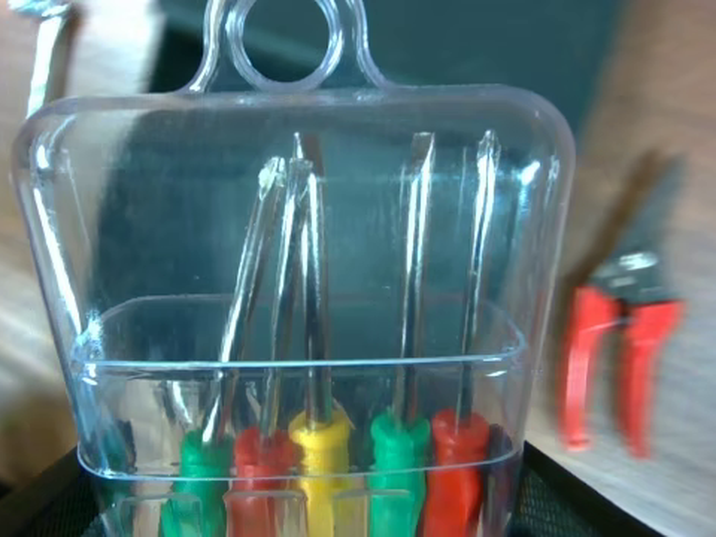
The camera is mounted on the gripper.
In this picture, how far from the camera is the spot at 515,72? Tell me briefly. The distance from the camera to the spot at 515,72 is 11.0 in.
How far is the spot at 666,315 from the spot at 591,249? Tell me briefly. Straight-line distance, the spot at 666,315 to the spot at 591,249: 2.0 in.
distance camera the spot at 12,212
Tell me briefly. The camera sees the spot at 12,212 at a depth of 12.8 in.
camera to the spot at 591,249 distance pls
Tell me briefly. In camera coordinates, the spot at 591,249 has a depth of 11.4 in.
How far is the spot at 666,315 from me, looking through this camera? Tell me briefly. The spot at 666,315 is at a depth of 11.1 in.
